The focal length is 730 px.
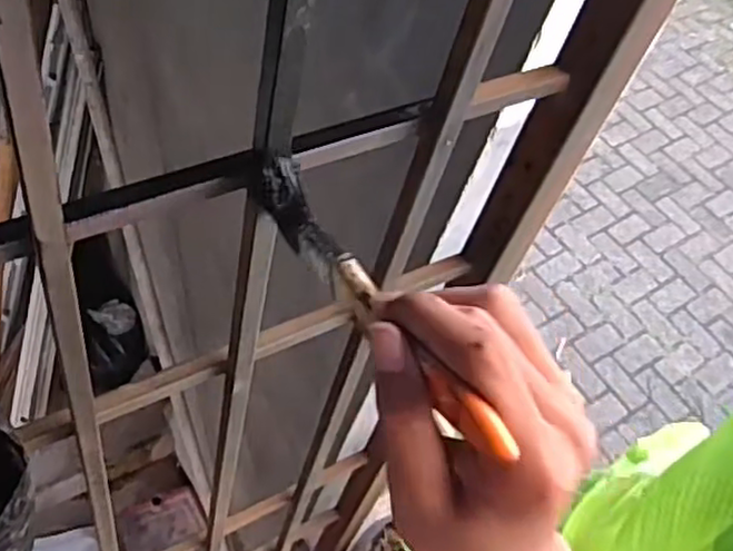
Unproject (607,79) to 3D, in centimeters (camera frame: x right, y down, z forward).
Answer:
(14.1, -12.0, 46.4)

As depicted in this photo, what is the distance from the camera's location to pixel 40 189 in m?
0.28

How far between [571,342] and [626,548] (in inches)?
81.91

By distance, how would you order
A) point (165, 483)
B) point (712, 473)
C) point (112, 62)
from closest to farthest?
point (712, 473) < point (112, 62) < point (165, 483)

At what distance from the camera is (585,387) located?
2748 mm

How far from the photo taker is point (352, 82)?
0.78 metres

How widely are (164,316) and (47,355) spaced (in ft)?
1.86

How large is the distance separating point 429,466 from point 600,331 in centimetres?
267.2

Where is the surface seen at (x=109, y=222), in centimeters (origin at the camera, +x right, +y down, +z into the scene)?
(-12.9, -2.7, 34.8)

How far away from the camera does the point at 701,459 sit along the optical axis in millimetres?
720

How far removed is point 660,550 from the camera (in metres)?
0.73

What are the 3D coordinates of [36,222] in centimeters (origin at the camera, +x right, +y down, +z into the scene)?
(-14.3, -2.3, 29.5)

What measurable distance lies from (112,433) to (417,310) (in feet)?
6.32

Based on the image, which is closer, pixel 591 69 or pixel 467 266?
pixel 591 69

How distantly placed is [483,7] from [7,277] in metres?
1.88

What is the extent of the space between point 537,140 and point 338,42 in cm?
33.4

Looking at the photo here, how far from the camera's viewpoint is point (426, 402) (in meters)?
0.28

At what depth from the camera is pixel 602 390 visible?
2.78 m

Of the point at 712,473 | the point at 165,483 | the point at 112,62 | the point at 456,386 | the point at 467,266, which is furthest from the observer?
the point at 165,483

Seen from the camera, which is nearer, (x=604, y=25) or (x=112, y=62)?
(x=604, y=25)

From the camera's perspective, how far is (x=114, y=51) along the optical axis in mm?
1537

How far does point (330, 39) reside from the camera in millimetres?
788
